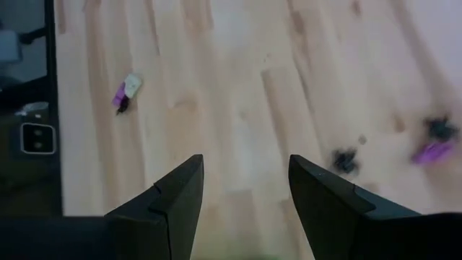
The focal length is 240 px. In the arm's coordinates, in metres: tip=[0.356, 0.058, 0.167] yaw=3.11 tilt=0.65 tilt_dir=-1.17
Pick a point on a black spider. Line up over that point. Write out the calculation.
Black spider: pixel (345, 165)
Where the gripper would land: (283, 175)
Offset right in the image ≈ 0.066 m
Offset up in the image ≈ 0.011 m
Image right, in the arm's axes = (cos(yaw), sin(yaw)) = (cos(3.11), sin(3.11)) = (-1.000, 0.032)
Image up, in the arm's axes = (-sin(yaw), cos(yaw)) = (-0.032, -1.000)
Move = offset right × image right + offset up × image up = 0.066 × (-1.000, 0.032) + 0.011 × (-0.032, -1.000) = (-0.066, -0.009) m
Goal = tip + move = (0.356, 0.058) + (-0.066, -0.009) = (0.290, 0.049) m
Distance to move = √((-0.066)² + (-0.009)²) = 0.067 m
Lined up before moving (within 0.02 m)? 0.067 ≥ 0.02, so no
